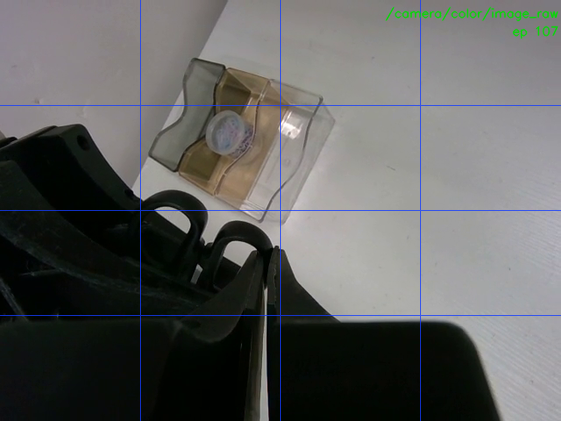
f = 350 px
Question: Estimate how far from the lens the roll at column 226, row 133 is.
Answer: Approx. 46.3 centimetres

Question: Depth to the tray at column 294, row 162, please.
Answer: Approx. 46.2 centimetres

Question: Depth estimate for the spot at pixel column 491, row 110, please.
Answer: Approx. 35.5 centimetres

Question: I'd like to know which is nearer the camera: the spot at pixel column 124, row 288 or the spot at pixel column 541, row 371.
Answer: The spot at pixel column 124, row 288

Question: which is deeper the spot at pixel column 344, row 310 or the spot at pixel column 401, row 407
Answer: The spot at pixel column 344, row 310

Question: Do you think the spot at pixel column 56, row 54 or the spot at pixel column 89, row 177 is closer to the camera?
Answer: The spot at pixel column 89, row 177

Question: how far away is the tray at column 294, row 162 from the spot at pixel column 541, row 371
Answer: Approx. 33.6 centimetres

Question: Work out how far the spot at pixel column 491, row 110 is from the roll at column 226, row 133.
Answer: Approx. 31.0 centimetres

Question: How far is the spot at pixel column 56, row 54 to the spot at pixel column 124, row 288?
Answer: Approx. 49.1 centimetres

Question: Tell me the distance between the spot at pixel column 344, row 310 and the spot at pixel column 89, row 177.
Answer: Approx. 31.6 centimetres

